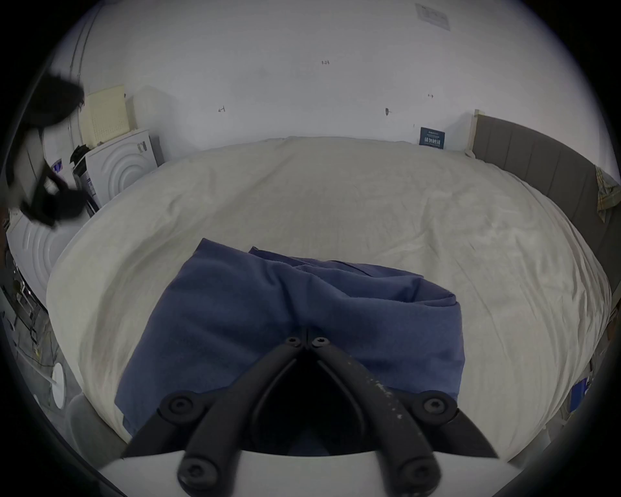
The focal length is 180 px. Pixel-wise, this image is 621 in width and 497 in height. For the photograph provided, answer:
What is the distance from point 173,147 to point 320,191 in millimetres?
1425

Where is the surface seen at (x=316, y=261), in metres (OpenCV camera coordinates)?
(0.005, 0.012, 0.175)

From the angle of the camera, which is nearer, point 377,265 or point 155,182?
point 377,265

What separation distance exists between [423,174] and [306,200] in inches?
12.42

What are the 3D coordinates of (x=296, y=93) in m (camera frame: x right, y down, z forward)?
(-0.078, -0.860, 0.777)

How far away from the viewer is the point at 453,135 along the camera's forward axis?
0.775 metres

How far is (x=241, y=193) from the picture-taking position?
0.309 m

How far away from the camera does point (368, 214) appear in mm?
241

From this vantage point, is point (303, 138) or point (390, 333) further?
point (303, 138)

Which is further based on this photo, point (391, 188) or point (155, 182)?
point (155, 182)

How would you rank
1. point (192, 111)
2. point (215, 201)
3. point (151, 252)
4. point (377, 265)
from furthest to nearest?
point (192, 111), point (215, 201), point (151, 252), point (377, 265)

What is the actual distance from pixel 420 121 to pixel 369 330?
1213mm

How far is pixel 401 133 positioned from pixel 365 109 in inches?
10.07

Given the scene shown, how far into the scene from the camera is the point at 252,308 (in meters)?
0.121

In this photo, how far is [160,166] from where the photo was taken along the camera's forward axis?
2.749 ft

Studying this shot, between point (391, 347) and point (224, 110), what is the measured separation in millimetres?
1317

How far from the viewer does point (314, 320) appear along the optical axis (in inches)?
4.35

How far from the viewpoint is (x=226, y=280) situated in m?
0.132

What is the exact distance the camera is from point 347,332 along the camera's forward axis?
10.2 centimetres

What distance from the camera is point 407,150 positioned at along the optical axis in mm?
598

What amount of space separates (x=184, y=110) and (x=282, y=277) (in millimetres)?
1448

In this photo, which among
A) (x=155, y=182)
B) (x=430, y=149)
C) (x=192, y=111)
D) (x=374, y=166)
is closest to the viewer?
(x=374, y=166)

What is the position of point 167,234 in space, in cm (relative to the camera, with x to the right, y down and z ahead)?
(-22.4, -2.3, 23.1)
